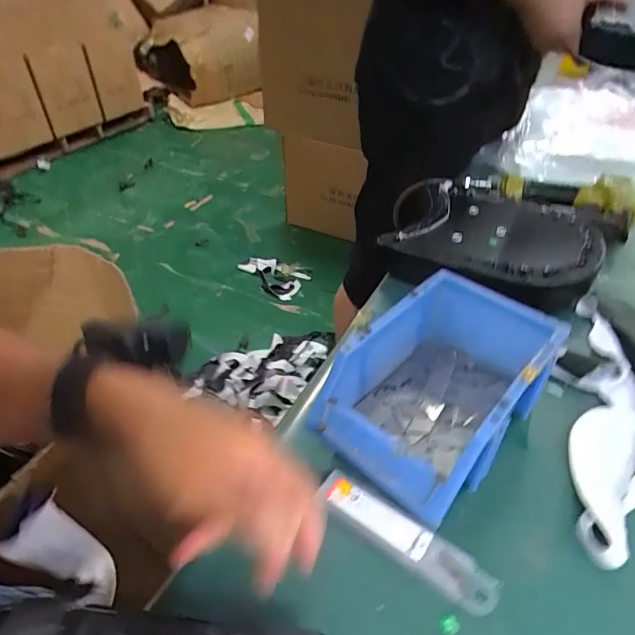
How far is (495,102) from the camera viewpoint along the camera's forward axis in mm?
745

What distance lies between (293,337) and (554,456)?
1.160 metres

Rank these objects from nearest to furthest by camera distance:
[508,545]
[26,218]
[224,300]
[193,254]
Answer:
[508,545], [224,300], [193,254], [26,218]

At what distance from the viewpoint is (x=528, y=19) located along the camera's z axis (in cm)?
48.1

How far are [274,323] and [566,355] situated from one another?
1.217 m

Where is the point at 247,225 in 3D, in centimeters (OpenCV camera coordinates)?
(-30.5, -39.9, 205.3)

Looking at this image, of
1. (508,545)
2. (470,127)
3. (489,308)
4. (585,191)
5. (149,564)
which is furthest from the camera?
(470,127)

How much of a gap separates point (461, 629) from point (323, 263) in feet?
4.838

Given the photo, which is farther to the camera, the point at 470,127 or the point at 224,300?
the point at 224,300

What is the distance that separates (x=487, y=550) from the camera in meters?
0.315

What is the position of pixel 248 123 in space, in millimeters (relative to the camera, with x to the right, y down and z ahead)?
(-386, -1079, 2630)

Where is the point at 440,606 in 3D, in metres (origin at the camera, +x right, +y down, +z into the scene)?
(0.075, 0.177, 0.289)

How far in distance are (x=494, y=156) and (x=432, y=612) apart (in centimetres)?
76.2

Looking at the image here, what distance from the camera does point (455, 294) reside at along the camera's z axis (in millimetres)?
424

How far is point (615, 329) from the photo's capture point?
0.473m

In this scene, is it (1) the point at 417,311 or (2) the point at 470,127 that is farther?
(2) the point at 470,127

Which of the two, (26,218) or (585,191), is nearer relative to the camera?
(585,191)

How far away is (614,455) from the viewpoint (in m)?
0.359

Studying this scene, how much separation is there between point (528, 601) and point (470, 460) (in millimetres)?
92

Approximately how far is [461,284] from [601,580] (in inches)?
9.26

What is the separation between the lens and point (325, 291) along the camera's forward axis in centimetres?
172.8

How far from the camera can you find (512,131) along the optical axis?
0.813 m

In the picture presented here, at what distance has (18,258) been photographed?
1.093m
